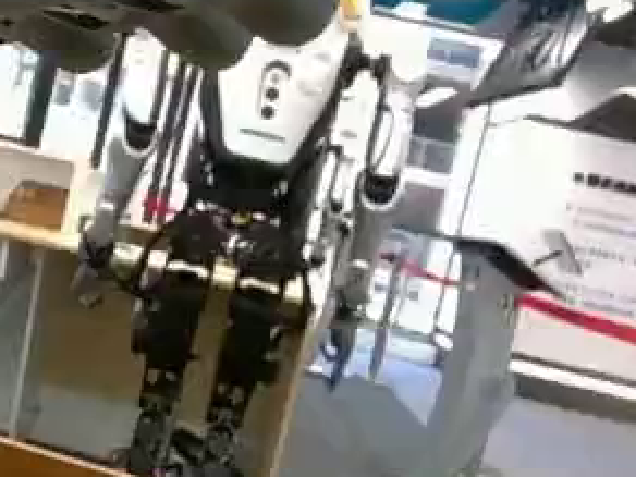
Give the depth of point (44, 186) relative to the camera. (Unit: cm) 278.5
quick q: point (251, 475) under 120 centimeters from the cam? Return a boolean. False
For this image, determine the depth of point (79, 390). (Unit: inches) 108.4
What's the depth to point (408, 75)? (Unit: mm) 2123
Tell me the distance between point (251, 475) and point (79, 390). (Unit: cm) 58.1
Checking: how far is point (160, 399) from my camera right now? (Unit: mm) 2180
